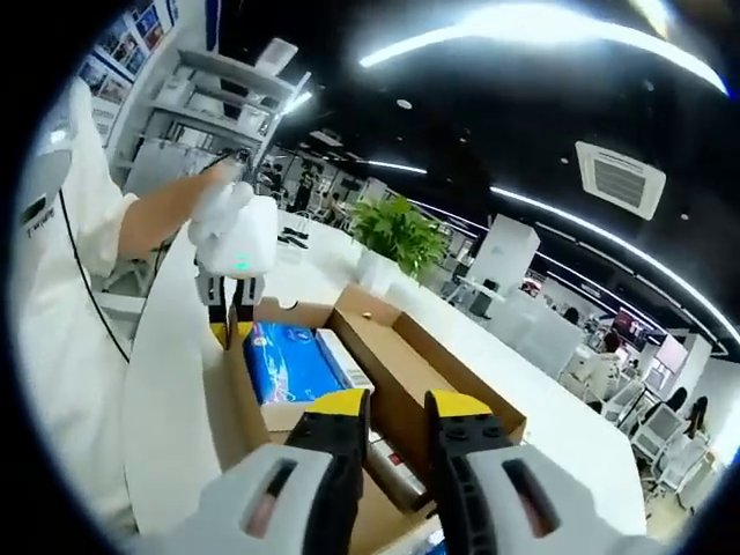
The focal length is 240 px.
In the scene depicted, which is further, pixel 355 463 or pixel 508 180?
pixel 508 180

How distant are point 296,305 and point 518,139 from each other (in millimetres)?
2958

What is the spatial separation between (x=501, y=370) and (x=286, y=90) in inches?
98.47

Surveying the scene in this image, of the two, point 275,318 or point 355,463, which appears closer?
point 355,463

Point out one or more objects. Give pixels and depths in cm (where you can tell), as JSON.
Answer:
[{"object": "lid", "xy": [458, 382], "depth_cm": 34.9}, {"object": "open cardboard shoe box", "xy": [389, 371], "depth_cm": 25.8}, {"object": "potted plant", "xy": [398, 237], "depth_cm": 75.4}, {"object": "soft blue plastic-wrapped pack", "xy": [290, 359], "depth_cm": 24.3}, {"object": "white table", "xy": [174, 405]}]

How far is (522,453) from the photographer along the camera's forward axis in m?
0.05

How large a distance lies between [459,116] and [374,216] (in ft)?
8.48

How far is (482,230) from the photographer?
4905 mm

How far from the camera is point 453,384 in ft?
1.15

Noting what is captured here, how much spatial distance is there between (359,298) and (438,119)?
3.26 metres

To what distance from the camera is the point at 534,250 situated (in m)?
4.70

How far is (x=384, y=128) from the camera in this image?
360.3cm

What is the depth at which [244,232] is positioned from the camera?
15.6 cm

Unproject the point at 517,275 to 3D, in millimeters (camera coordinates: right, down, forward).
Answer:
(2760, -146, 4773)

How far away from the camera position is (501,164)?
2.94 m

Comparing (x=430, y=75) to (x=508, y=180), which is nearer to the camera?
(x=430, y=75)

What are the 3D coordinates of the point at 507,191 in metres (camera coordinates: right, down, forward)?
(1.972, -1.536, 3.565)

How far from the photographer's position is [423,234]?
767mm
